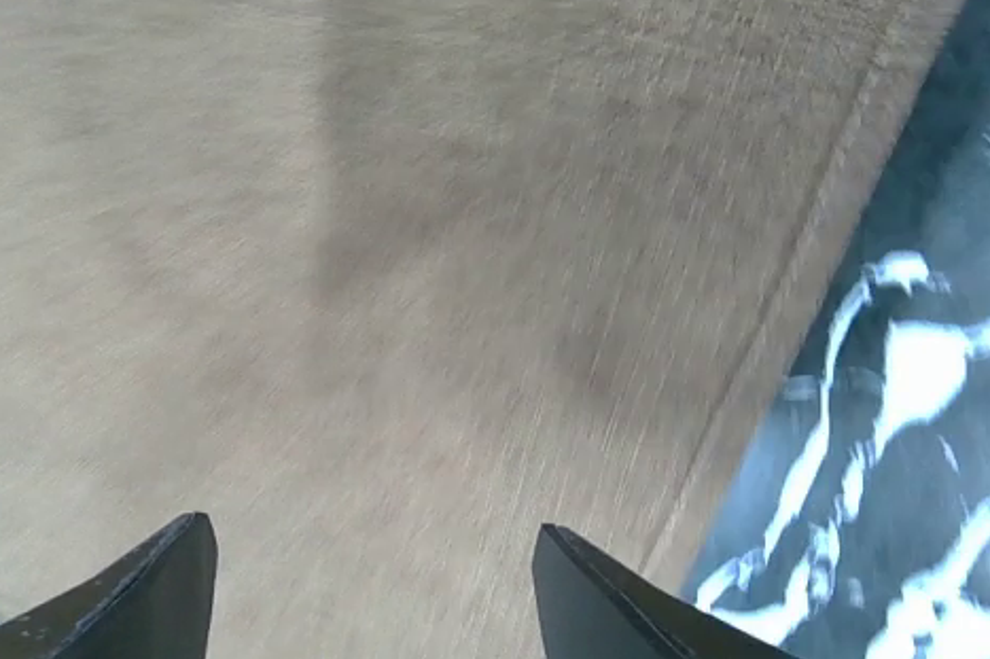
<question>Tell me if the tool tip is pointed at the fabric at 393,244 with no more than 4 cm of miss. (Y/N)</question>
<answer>Y</answer>
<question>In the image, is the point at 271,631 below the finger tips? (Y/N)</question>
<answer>Y</answer>
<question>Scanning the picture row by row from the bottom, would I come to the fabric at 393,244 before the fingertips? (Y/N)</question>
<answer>N</answer>
